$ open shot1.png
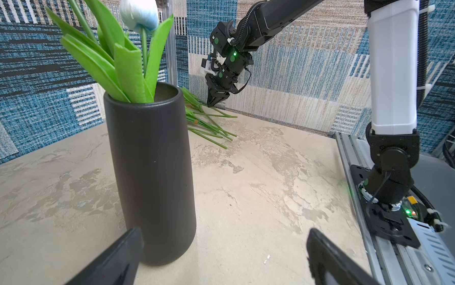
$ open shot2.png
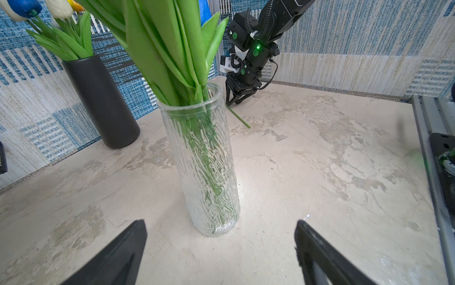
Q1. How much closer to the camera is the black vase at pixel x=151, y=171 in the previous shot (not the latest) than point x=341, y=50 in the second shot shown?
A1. 36.6 cm

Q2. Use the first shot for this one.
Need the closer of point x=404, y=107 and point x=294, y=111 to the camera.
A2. point x=404, y=107

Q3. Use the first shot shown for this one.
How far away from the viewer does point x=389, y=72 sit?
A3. about 28.5 cm

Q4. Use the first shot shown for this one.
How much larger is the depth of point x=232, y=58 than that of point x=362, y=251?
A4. about 17.8 cm

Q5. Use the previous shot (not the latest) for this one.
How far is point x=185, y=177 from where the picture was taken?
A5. about 19.2 cm

